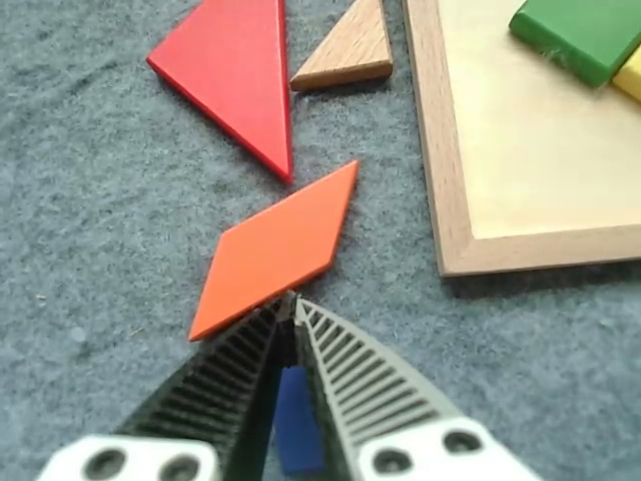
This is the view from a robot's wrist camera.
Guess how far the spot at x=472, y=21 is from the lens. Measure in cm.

About 15.5 centimeters.

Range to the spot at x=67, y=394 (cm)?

It's 14.3 centimeters away.

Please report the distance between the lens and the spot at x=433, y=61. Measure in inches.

Looks like 6.0 inches.

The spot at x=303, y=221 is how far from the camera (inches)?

It's 5.5 inches away.

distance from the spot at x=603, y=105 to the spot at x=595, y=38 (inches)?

It's about 0.8 inches.

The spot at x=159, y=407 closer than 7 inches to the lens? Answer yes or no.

yes

